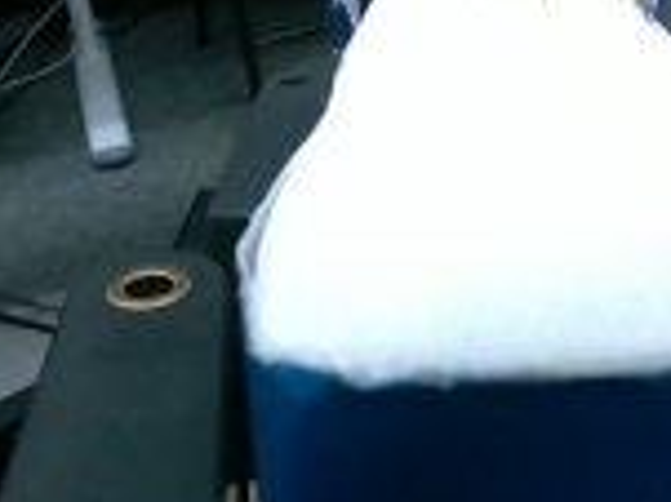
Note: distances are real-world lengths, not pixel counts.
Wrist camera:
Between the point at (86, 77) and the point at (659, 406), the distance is 181.5 cm.
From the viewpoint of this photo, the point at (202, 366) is 7.4 cm away.
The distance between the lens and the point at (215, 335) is 7.7 cm.
